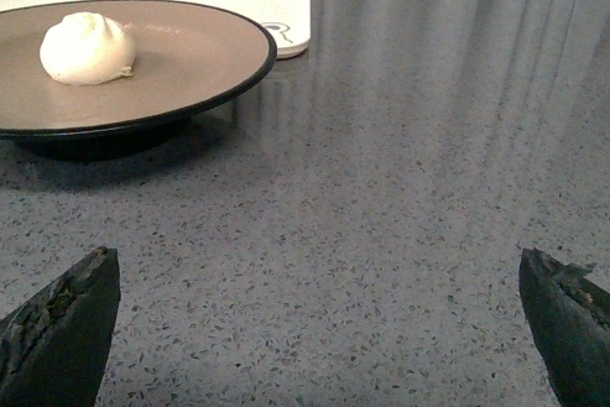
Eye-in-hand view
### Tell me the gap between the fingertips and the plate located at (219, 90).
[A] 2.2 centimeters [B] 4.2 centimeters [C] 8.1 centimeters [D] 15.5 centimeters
[D]

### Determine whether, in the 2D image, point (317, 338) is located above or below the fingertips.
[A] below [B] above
[A]

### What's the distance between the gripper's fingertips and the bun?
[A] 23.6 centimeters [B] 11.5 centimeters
[A]

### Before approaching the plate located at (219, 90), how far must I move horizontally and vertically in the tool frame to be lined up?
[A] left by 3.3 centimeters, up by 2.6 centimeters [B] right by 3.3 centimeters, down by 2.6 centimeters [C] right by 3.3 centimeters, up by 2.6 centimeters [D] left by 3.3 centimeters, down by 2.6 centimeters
[D]

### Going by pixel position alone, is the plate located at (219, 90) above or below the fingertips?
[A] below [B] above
[B]

